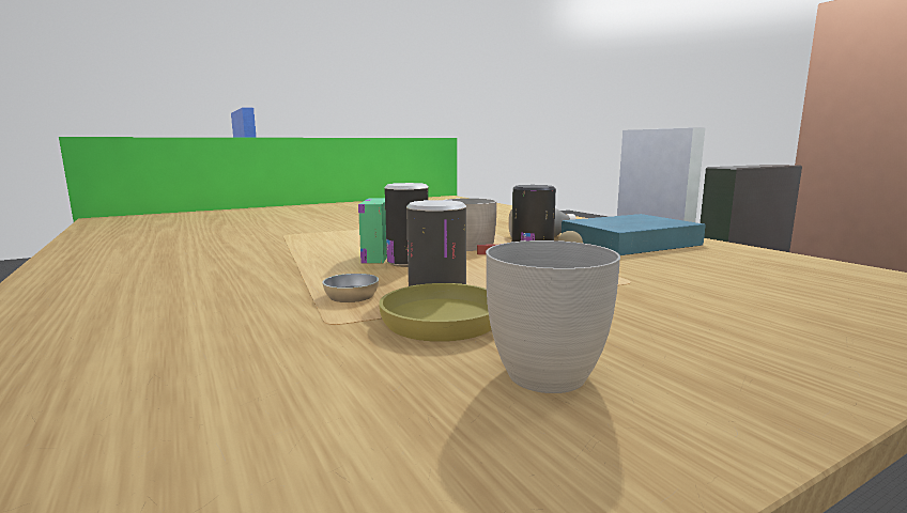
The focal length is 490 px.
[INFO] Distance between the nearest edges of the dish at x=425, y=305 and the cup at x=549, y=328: 1.8 inches
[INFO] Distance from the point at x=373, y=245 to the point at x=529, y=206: 10.5 inches
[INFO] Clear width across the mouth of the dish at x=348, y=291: 2.5 inches
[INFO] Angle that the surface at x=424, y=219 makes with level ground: 90 deg
